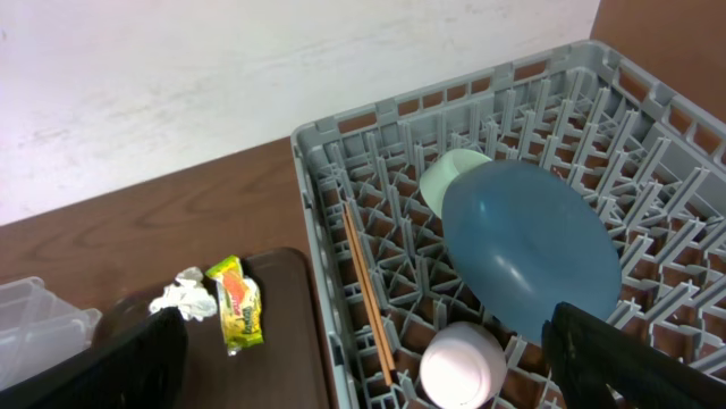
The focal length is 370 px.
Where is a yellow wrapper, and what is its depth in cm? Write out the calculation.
Location: (238, 290)
Edges: (226, 258), (250, 346)
Apparent size = √((250 − 226)² + (346 − 258)²) = 91 px
Real size ≈ 12.1 cm
Distance = focal length × real size / apparent size = 370 × 12.1 / 91 = 49.2 cm
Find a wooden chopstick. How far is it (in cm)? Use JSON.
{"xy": [359, 263], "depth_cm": 46.8}
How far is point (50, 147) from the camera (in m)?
0.602
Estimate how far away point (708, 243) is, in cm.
40.9
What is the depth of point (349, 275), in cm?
48.0
